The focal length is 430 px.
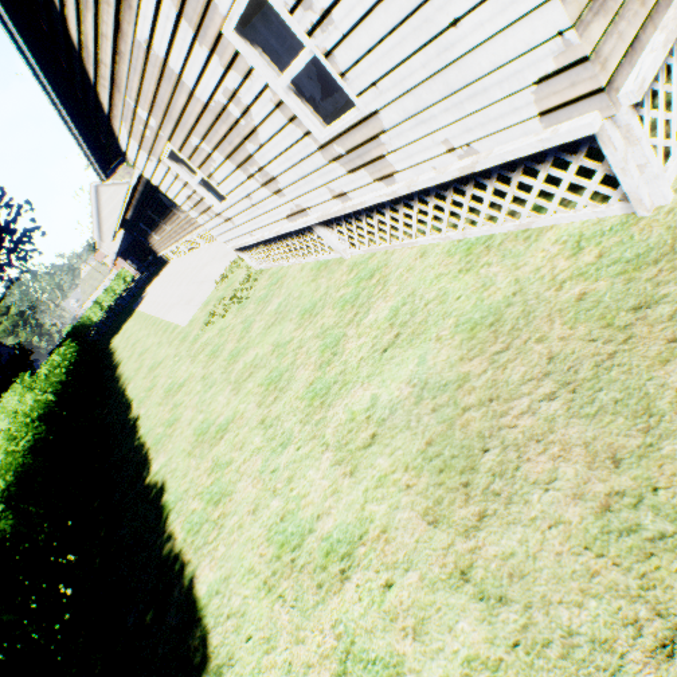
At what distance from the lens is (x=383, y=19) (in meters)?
3.54

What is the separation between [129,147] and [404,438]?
30.5ft

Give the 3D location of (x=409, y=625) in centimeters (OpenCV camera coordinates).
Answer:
(48, 199, 299)

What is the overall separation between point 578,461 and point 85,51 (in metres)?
8.90

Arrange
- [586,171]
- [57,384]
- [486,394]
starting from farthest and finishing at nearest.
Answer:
[57,384]
[586,171]
[486,394]

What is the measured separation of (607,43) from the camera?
305 cm

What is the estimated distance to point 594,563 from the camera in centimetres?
248

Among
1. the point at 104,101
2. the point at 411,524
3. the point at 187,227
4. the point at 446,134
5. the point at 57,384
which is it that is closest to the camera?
the point at 411,524

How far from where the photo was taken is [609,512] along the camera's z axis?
2.58 meters

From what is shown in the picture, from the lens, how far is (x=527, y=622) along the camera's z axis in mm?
2522

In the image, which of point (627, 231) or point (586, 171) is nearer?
point (627, 231)

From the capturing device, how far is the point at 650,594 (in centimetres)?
223

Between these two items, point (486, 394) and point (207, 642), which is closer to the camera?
point (486, 394)

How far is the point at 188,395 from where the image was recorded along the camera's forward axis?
9.79 metres

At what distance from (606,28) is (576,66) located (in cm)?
31

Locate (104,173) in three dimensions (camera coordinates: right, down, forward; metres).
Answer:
(-6.05, -4.23, 10.89)

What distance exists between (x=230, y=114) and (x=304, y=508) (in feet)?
17.5

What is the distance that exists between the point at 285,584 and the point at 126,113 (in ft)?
27.9

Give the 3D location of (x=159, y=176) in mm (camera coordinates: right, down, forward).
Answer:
(-4299, -3862, 10155)

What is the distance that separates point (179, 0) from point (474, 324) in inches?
187

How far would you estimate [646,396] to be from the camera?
2.83 m

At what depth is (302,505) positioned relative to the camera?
15.0 feet

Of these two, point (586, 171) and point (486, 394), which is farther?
point (586, 171)
